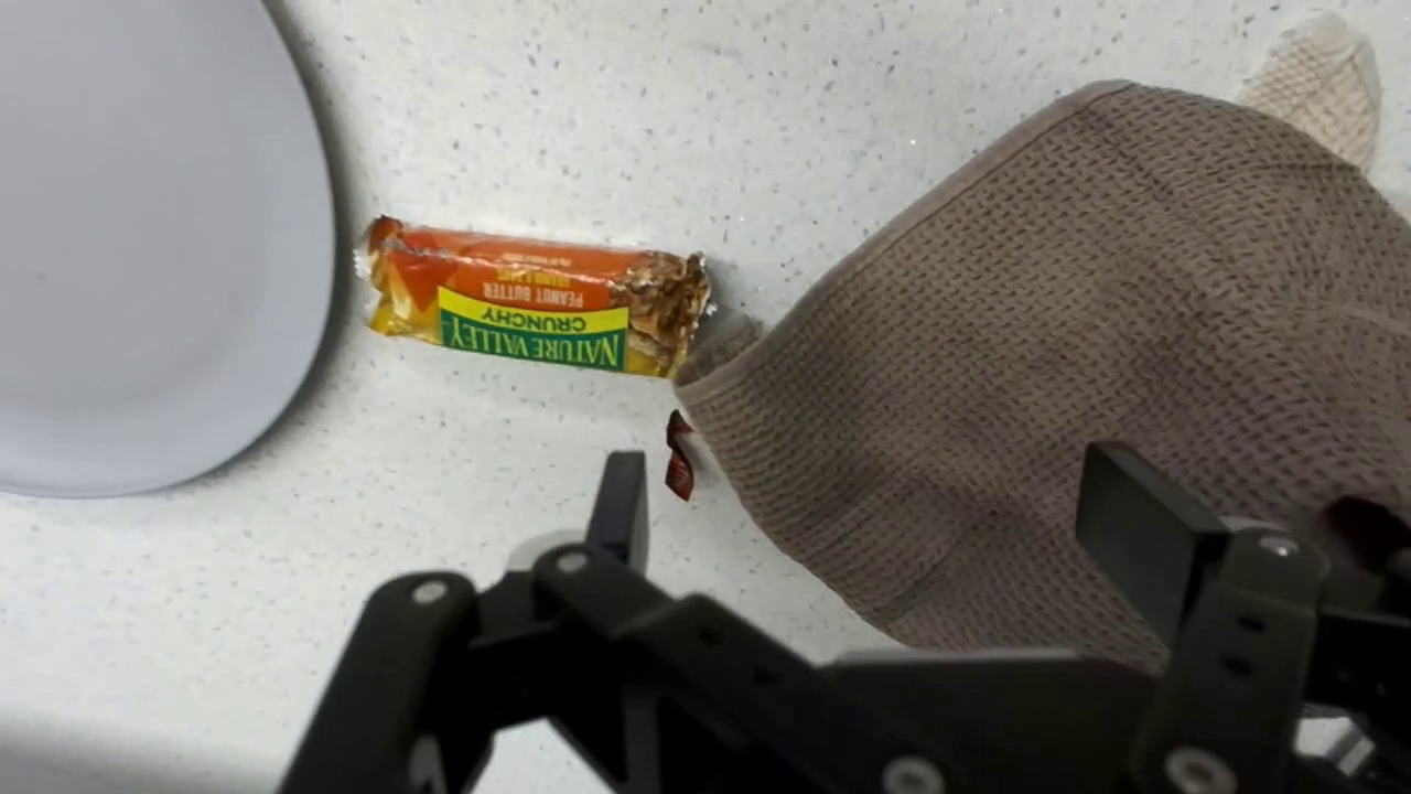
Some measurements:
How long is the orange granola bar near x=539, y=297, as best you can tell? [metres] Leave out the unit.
0.117
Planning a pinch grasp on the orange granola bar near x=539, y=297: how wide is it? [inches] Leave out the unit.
1.7
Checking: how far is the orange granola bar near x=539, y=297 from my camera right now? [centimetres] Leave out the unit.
27.8
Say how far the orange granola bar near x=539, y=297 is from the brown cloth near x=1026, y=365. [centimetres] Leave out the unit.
16.4
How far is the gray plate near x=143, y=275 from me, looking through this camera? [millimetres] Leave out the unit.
303
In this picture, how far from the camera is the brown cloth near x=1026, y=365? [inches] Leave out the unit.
10.2
